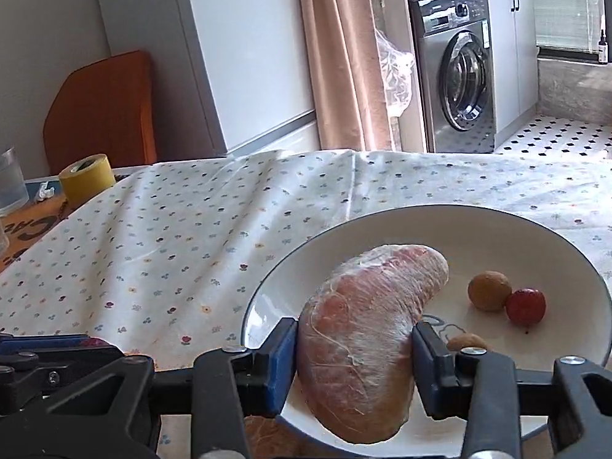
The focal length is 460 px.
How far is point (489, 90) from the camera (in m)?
2.08
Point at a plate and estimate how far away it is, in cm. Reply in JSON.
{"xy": [579, 269], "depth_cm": 25.1}
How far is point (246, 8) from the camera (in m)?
1.04
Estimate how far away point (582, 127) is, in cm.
243.4
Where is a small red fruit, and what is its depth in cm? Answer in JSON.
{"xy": [524, 306], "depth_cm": 25.0}
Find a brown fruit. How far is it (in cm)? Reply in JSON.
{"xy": [489, 290], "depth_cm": 26.9}
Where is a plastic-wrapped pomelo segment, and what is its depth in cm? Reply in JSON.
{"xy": [369, 336], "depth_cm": 12.1}
